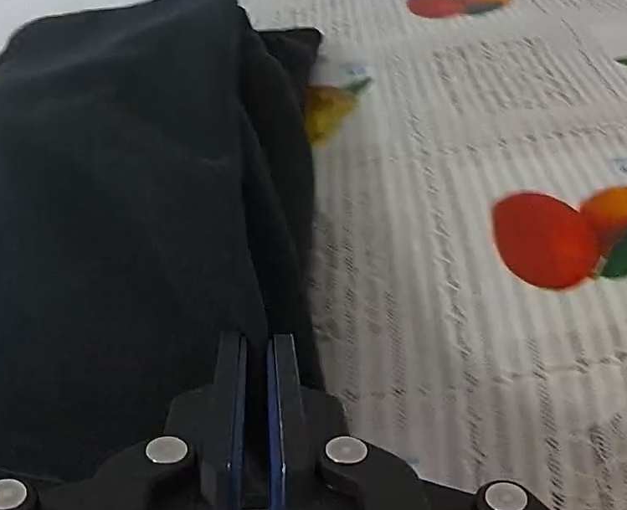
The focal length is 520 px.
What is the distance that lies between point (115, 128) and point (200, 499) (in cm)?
16.0

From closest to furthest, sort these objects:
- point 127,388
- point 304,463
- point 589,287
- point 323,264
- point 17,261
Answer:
1. point 304,463
2. point 127,388
3. point 17,261
4. point 589,287
5. point 323,264

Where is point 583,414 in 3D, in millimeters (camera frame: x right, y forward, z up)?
(94, 157, -55)

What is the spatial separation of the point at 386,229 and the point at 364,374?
0.071m

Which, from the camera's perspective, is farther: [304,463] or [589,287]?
[589,287]

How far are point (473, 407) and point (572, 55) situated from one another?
9.63 inches

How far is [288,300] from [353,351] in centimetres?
5.1

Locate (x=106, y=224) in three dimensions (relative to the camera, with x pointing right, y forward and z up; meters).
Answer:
(-0.068, 0.164, 0.010)

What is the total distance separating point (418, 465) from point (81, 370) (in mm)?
110

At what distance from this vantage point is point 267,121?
22.3 cm

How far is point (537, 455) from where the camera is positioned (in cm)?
15.2

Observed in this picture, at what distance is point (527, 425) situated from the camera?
6.31 inches

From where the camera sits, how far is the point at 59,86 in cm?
22.9

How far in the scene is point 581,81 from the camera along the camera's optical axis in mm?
272

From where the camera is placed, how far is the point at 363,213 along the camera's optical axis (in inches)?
9.37

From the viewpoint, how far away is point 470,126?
26.4 centimetres

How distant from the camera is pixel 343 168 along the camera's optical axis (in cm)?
26.1

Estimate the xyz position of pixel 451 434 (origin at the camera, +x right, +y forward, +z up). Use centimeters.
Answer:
(4.7, 16.5, -6.0)

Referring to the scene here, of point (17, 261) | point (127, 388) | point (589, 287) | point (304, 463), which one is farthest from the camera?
point (589, 287)

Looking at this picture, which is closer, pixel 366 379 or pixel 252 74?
pixel 366 379

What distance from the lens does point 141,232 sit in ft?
0.525

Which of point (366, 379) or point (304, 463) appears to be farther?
point (366, 379)
